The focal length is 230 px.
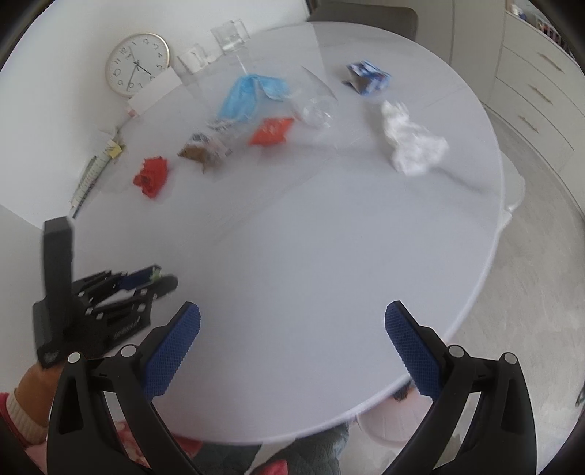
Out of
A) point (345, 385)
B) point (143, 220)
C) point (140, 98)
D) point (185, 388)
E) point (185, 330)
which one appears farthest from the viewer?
point (140, 98)

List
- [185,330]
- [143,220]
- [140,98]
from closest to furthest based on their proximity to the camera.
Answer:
[185,330] → [143,220] → [140,98]

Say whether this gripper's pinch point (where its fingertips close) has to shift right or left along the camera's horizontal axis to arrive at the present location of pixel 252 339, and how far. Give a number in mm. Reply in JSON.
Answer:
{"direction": "left", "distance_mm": 41}

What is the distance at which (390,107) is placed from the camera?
241 mm

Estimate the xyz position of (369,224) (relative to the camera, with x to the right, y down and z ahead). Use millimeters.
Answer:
(81, -17, 226)

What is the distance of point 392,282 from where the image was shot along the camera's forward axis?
0.654 ft

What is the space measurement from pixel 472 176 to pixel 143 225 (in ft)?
1.643

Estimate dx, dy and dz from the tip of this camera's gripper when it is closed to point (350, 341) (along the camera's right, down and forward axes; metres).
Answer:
(0.054, 0.057, 0.062)

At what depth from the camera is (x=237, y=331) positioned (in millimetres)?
223

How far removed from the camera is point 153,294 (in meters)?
0.187

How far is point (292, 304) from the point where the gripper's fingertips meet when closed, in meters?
0.093

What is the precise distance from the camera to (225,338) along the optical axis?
22.3 centimetres

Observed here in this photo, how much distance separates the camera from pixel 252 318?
0.224 meters

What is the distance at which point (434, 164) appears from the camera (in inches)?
8.94

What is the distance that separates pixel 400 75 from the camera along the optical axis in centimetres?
30.6

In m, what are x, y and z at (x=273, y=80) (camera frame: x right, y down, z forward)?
(-0.032, -0.280, 0.322)

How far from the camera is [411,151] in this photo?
0.227 metres

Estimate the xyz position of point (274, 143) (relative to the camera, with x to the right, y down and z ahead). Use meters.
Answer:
(-0.024, -0.133, 0.286)

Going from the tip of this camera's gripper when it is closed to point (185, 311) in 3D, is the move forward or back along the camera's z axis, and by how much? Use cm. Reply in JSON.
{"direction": "back", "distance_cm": 3.5}

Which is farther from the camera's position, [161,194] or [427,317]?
[161,194]

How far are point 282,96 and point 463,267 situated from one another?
1.249 feet

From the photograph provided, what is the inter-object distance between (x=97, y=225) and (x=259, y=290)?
0.473m

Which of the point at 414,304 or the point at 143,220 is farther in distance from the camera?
the point at 143,220

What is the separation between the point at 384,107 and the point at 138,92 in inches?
29.65

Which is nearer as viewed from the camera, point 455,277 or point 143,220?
point 455,277

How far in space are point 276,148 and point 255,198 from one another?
85mm

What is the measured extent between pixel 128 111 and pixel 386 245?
2.988 feet
